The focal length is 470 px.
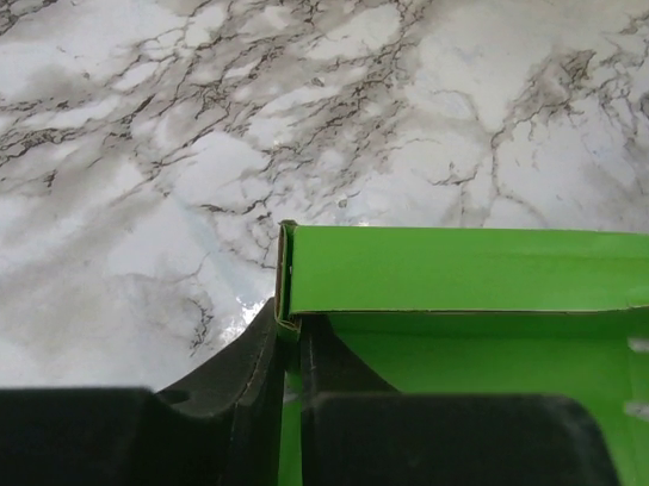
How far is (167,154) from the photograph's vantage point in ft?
0.651

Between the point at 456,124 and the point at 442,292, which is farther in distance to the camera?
the point at 456,124

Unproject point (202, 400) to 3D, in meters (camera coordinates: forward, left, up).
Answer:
(0.069, 0.018, -0.024)

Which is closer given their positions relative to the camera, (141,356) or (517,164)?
(141,356)

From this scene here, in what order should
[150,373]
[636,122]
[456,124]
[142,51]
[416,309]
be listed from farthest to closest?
[636,122] > [456,124] > [142,51] > [150,373] > [416,309]

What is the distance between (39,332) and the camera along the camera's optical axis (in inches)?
6.18

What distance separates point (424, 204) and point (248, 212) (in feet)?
0.278

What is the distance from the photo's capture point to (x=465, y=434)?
0.031m

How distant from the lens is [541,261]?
0.104m

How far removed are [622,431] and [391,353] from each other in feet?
0.284

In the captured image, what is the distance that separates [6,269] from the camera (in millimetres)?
162

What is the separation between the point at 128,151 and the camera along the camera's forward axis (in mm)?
194

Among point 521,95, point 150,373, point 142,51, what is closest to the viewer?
point 150,373

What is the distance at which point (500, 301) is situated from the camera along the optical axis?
99 mm

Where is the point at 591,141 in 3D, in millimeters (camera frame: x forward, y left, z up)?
(279, -158, 60)

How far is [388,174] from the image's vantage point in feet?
0.745

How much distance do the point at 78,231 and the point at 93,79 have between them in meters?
0.074

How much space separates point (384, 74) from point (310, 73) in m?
0.042

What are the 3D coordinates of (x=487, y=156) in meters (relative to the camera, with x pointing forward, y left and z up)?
(0.250, -0.086, 0.046)

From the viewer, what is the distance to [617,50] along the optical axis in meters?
0.328

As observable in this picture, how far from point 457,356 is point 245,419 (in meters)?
0.127

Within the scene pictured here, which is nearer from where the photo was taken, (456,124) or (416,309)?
(416,309)

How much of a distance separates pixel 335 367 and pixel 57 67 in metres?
0.192
